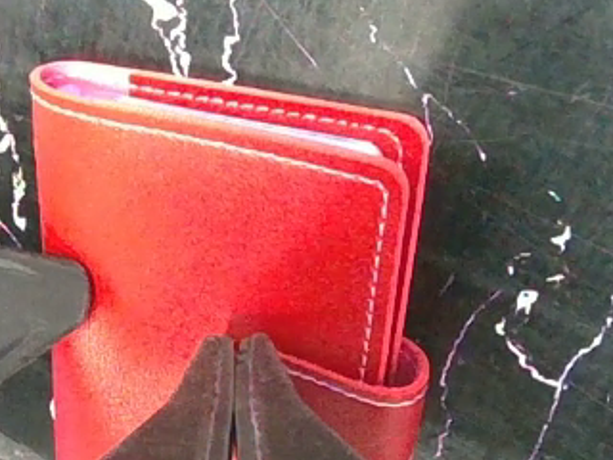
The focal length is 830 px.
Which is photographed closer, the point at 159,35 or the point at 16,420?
the point at 159,35

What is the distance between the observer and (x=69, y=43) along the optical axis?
0.530 ft

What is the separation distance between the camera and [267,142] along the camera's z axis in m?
0.139

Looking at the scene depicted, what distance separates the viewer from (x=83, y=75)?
0.512ft

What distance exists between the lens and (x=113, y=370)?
0.564ft

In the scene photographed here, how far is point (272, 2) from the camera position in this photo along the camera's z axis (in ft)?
0.472

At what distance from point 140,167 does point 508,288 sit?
69 millimetres

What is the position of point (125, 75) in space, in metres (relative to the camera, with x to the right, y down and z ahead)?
(-0.034, -0.029, 0.155)

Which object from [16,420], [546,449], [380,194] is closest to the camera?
[380,194]

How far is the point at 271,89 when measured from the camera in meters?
0.150

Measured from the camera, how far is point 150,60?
0.156m

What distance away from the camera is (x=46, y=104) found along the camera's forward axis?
0.153 m

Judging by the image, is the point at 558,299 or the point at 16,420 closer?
the point at 558,299

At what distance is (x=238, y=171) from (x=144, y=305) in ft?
0.124

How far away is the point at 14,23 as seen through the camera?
0.540ft

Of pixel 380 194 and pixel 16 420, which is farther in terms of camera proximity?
pixel 16 420

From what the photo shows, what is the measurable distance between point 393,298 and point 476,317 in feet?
0.061

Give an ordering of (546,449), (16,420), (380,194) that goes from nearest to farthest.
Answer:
(380,194)
(546,449)
(16,420)

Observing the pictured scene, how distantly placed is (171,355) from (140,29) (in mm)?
64

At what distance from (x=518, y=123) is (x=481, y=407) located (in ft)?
0.181

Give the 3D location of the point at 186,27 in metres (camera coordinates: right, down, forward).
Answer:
(-0.022, -0.037, 0.151)

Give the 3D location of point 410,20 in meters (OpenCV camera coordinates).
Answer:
(0.017, -0.034, 0.137)
